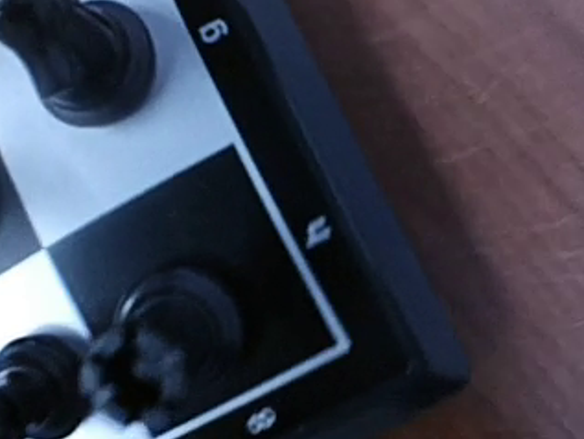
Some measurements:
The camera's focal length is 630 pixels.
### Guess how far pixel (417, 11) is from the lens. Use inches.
4.0 inches

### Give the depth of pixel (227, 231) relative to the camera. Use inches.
3.4 inches

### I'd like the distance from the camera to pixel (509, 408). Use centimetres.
10.3 centimetres

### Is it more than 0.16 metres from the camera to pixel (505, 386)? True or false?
False

